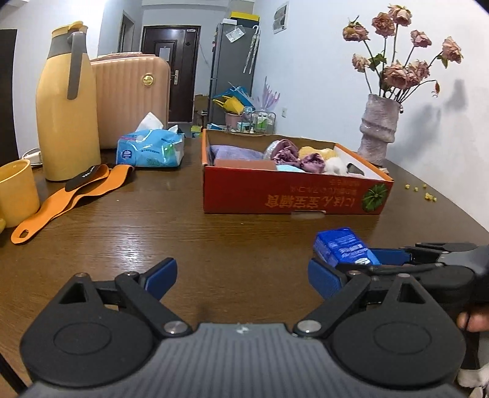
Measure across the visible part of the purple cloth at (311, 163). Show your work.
Actual size ≈ 4.9 cm
Opposite edges: (300, 163), (325, 163)
Size in the image = 325 − 300 = 25 px
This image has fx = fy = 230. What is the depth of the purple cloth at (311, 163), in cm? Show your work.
Depth = focal length × actual size / size in the image = 230 × 4.9 / 25 = 45.1 cm
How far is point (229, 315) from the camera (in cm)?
17.9
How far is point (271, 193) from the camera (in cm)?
30.6
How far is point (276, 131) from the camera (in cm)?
207.3
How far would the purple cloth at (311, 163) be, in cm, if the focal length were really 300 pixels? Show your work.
Depth = focal length × actual size / size in the image = 300 × 4.9 / 25 = 58.8 cm
